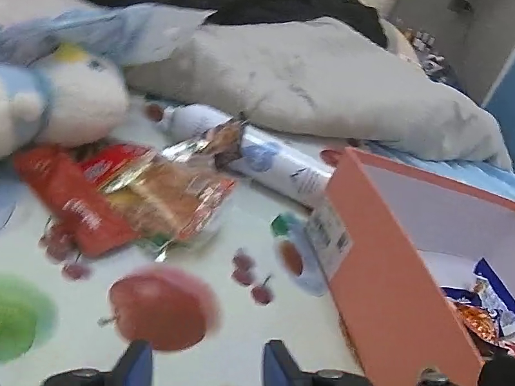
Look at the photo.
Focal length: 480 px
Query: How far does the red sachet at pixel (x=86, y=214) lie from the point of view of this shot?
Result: Maybe 43.1 cm.
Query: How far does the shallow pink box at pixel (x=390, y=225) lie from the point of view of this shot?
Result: Maybe 41.1 cm.
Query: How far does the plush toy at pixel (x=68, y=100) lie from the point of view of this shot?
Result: Maybe 45.9 cm.
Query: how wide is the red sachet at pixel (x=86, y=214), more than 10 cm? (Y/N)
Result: N
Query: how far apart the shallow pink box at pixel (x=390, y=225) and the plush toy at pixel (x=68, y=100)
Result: roughly 33.3 cm
